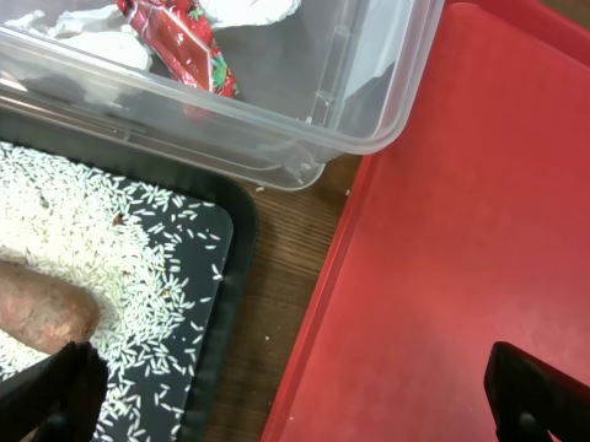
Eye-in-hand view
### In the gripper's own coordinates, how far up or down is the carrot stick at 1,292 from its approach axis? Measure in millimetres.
38mm down

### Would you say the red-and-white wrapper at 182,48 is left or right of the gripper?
Left

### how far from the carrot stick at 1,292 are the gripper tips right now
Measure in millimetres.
162mm

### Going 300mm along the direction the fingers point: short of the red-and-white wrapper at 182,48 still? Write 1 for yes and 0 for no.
0

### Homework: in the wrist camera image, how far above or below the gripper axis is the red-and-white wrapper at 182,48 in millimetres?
62mm up

